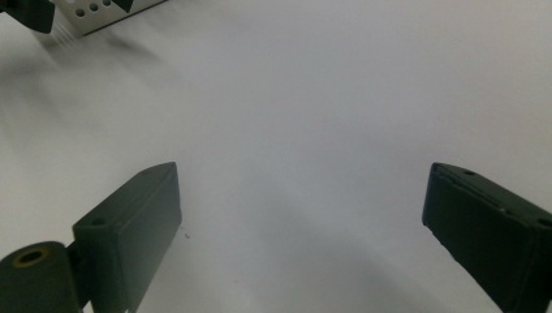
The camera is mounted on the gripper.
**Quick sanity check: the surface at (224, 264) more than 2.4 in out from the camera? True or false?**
True

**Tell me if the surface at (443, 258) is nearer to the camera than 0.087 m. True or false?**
False

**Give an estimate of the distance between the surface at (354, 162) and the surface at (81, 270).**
142 mm

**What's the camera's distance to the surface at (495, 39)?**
225 mm

